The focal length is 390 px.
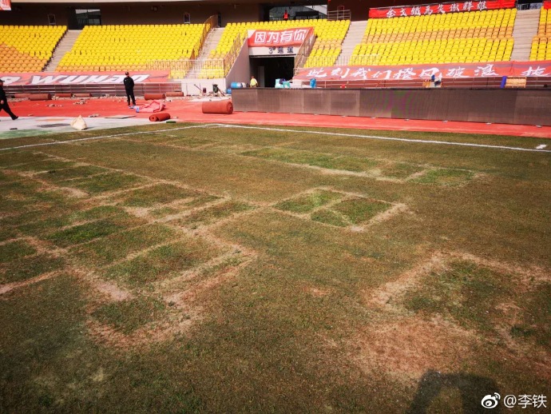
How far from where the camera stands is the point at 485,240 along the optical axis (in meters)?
4.80

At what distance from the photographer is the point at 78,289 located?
154 inches

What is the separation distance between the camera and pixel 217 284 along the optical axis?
12.9ft

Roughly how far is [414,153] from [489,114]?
6.97 meters

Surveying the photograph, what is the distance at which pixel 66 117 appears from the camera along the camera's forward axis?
1973 cm

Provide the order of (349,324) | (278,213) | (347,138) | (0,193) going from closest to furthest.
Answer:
(349,324), (278,213), (0,193), (347,138)

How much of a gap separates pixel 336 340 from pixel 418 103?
1500 centimetres

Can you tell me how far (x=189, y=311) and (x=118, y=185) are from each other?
462 cm

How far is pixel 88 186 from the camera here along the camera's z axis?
7.38m

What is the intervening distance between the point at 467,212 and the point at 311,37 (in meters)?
29.7

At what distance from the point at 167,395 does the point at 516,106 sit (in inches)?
613

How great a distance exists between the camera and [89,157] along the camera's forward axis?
9.87m

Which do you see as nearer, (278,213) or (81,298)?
(81,298)

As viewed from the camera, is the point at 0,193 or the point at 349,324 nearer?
the point at 349,324

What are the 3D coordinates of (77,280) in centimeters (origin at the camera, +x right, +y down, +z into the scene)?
(-206, 76, 410)

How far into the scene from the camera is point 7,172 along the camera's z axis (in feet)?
28.5

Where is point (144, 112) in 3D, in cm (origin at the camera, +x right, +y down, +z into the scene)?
(-711, -512, 2134)

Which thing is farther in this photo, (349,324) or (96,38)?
(96,38)

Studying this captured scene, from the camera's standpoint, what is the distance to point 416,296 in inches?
145

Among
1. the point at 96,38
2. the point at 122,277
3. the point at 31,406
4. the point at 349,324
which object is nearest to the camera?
the point at 31,406

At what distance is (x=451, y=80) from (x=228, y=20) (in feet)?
85.4

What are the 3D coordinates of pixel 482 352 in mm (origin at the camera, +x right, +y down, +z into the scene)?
(1557, 1089, 2965)

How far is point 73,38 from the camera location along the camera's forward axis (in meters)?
39.9
